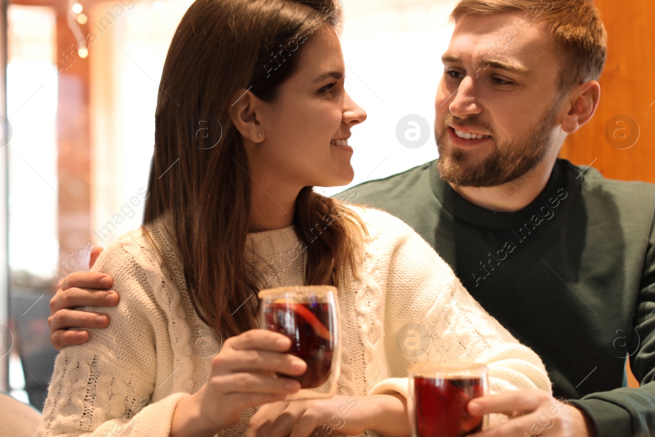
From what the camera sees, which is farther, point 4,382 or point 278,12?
point 4,382

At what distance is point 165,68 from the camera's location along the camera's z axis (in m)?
1.61

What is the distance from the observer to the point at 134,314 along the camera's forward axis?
1.42m

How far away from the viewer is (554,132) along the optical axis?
214 centimetres

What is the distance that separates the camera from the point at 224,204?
1582 millimetres

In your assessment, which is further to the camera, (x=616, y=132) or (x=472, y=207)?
(x=616, y=132)

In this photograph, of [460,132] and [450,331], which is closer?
[450,331]

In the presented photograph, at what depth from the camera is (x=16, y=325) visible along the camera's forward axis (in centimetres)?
337

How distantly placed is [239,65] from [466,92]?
29.8 inches

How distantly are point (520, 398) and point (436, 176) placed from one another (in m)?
1.14

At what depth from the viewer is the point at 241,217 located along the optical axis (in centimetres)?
158

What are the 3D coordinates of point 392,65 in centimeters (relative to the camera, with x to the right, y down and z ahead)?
(24, -57, 281)

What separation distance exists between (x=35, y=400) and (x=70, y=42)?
1.62m

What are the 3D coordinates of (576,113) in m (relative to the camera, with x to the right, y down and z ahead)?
(0.73, -0.31, 2.23)

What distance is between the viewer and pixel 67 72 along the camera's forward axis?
337cm

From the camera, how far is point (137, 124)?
3.28 m

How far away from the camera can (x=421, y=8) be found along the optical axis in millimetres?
2806

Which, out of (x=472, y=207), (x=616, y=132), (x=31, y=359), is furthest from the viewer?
(x=31, y=359)

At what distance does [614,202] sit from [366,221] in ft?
2.46

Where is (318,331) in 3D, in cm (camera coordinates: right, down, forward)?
(-1, 16, 107)

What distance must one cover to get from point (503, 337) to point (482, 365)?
16.7 inches

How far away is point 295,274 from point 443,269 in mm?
323

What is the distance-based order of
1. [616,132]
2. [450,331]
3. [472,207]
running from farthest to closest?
[616,132]
[472,207]
[450,331]
